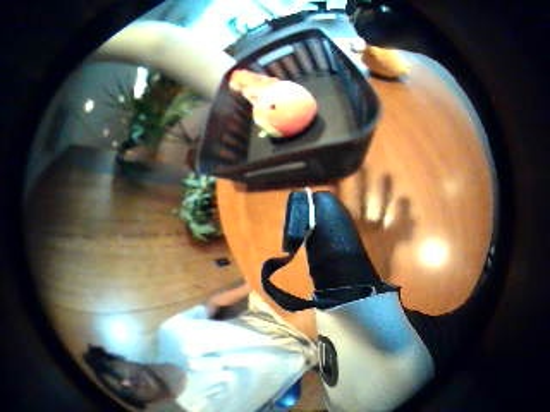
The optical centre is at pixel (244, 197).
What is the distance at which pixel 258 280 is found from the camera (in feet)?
0.94

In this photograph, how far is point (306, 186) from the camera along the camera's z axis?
0.25m
